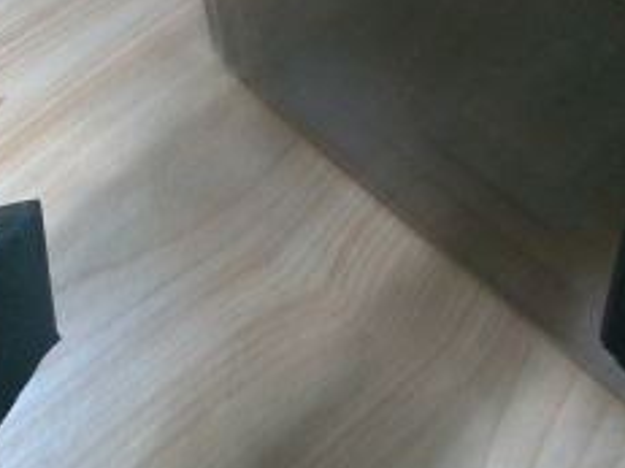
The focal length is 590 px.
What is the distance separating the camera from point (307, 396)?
0.465 ft

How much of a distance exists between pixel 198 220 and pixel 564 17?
10.3 centimetres

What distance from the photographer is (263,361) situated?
0.14m

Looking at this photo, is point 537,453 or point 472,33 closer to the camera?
point 472,33

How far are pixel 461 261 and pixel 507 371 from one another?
3.0cm

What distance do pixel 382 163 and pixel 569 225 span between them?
5.4cm

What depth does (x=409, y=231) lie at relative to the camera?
16.2 centimetres

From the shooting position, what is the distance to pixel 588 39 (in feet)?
0.26

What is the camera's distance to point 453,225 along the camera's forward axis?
15.0cm

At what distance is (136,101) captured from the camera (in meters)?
0.17

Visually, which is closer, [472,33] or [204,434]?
[472,33]

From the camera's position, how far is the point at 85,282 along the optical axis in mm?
147

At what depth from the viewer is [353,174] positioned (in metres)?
0.17

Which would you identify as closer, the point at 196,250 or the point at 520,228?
the point at 520,228

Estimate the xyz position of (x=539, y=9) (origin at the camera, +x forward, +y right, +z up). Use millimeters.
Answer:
(82, 31, 31)

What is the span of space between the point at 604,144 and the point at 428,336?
0.07 metres

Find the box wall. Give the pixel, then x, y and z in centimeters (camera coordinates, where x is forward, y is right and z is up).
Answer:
(512, 87), at (9.4, 3.1, 2.3)

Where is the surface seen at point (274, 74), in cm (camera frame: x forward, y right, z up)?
(15.8, -1.1, 4.4)
